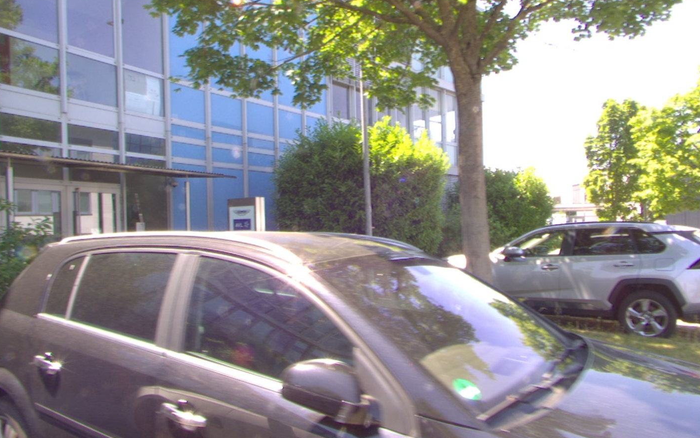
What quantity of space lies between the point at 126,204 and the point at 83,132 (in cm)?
186

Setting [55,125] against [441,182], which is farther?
[441,182]

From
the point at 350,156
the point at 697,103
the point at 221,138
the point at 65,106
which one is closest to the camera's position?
the point at 65,106

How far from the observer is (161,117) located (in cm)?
1144

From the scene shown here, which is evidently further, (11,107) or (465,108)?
(11,107)

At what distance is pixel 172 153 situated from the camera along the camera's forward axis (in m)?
11.6

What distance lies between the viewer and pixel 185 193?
470 inches

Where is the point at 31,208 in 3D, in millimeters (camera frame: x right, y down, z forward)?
(-8674, -276, 13147)

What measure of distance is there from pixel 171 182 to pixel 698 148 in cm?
2214

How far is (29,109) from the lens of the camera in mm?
9008

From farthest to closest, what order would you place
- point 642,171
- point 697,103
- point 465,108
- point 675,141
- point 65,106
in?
point 642,171
point 675,141
point 697,103
point 65,106
point 465,108

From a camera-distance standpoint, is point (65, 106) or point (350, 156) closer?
point (65, 106)

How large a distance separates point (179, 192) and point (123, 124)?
1991mm

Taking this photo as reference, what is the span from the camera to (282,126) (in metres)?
14.7

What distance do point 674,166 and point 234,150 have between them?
61.0ft

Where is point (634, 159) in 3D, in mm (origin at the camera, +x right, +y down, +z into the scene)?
(15397, -3095, 26744)

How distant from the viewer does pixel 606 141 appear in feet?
89.7

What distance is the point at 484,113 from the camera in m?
5.57

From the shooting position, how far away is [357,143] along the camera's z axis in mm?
11737

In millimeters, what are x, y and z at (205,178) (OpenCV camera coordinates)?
(-3709, -986, 12459)

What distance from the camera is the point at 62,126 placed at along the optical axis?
380 inches

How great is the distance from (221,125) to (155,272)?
1137 centimetres

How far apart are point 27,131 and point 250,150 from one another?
5.28 meters
